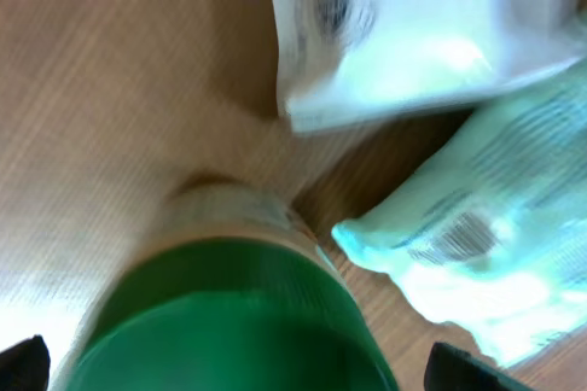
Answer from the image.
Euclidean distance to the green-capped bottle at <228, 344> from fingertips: 31 mm.
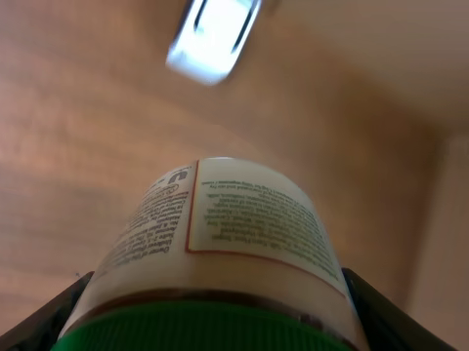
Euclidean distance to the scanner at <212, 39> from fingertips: 406 mm.
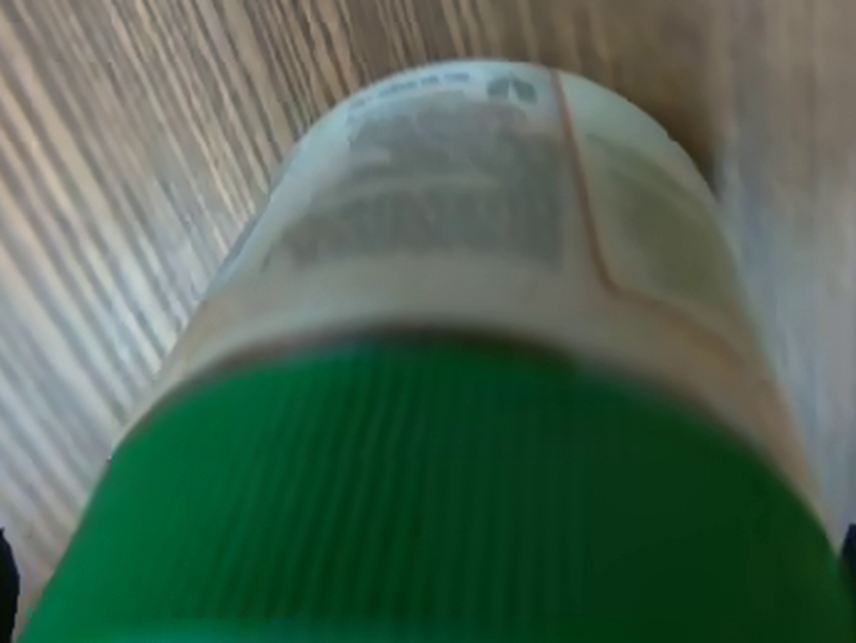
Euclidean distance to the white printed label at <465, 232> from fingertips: 43 mm.
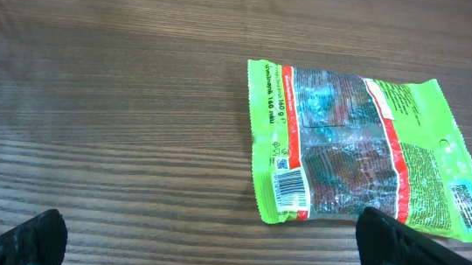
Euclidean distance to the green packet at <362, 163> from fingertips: 155 mm.
